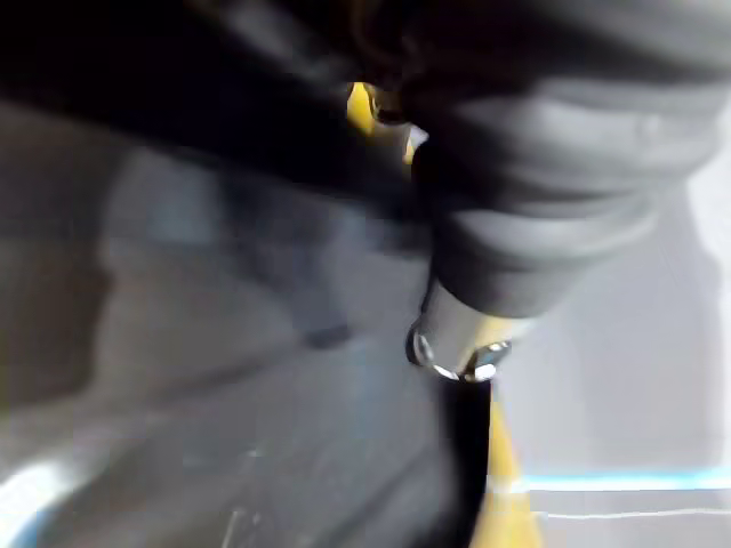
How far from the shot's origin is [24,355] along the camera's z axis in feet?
0.198

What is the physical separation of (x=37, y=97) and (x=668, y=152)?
105 millimetres

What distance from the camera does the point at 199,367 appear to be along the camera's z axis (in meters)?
0.075

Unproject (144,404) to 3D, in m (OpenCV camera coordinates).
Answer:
(-0.046, 0.024, 0.069)

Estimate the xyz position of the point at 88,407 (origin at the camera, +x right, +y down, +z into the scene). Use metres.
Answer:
(-0.054, 0.023, 0.064)

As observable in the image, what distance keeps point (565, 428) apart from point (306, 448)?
0.646 m

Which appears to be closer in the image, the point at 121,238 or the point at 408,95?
the point at 408,95

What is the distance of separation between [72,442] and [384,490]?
2.96 inches

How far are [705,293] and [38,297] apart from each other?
0.682 m

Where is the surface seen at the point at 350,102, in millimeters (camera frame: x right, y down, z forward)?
(-8, -57, 109)

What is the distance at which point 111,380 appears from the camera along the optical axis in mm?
67

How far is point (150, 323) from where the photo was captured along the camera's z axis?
0.235 feet

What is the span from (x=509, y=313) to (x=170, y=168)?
8.2 centimetres

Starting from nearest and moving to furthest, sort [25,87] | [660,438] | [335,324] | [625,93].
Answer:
1. [625,93]
2. [25,87]
3. [335,324]
4. [660,438]

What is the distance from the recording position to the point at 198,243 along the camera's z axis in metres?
0.080

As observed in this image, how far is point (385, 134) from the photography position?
116 millimetres

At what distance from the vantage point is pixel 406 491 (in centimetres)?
10.2

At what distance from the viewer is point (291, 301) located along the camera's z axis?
91 millimetres

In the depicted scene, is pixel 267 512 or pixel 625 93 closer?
pixel 625 93

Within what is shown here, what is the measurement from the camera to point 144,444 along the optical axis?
0.068 m

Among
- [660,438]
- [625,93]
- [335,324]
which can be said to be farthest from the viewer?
[660,438]

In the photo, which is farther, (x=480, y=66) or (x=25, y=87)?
(x=25, y=87)
